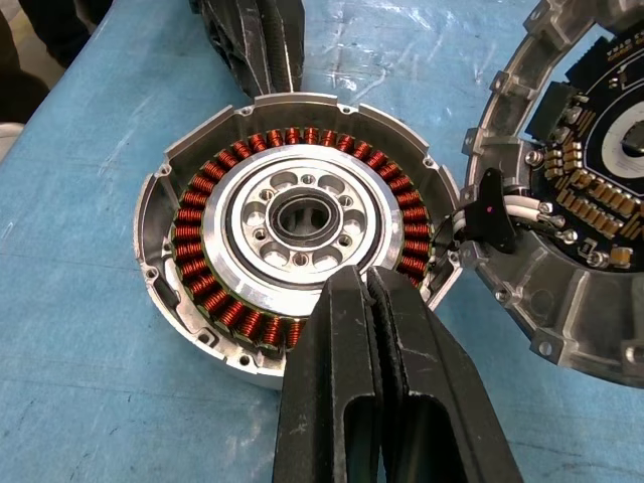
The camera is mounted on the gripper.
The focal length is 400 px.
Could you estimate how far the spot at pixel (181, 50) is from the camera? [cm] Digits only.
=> 22.5
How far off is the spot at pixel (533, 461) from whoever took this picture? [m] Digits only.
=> 0.124
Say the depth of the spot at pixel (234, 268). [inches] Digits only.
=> 4.4
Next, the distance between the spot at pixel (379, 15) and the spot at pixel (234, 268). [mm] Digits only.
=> 210
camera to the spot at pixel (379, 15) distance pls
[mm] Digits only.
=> 246
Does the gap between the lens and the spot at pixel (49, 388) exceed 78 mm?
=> Yes.
